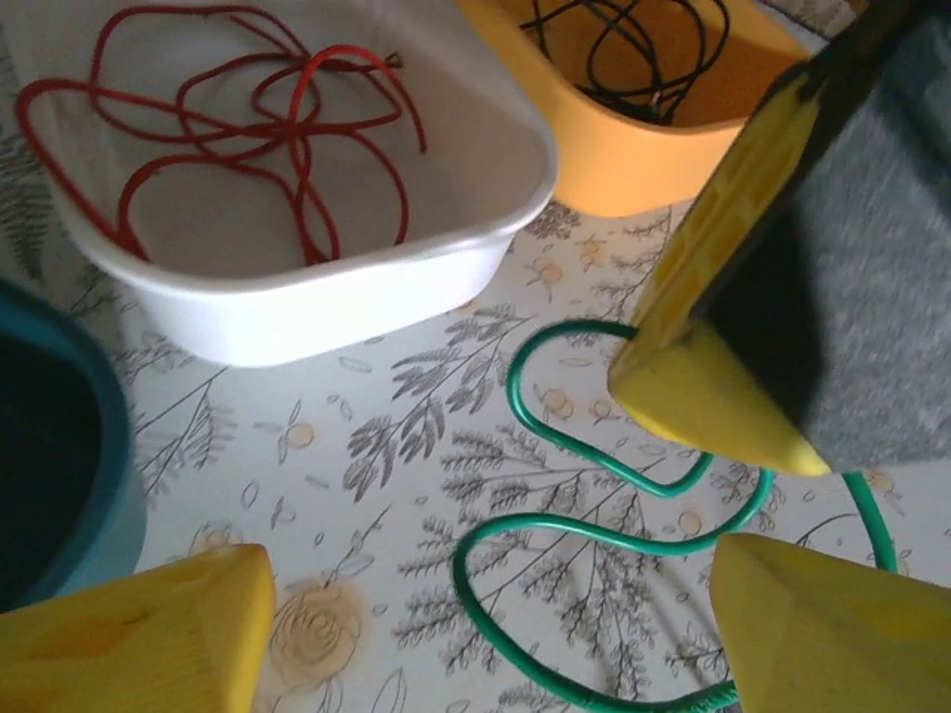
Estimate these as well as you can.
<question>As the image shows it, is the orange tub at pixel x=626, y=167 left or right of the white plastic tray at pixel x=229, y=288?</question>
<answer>Right</answer>
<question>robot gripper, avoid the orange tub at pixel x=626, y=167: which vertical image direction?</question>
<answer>Down</answer>
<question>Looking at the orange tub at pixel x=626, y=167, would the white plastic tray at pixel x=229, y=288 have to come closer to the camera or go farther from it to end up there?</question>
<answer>Farther</answer>
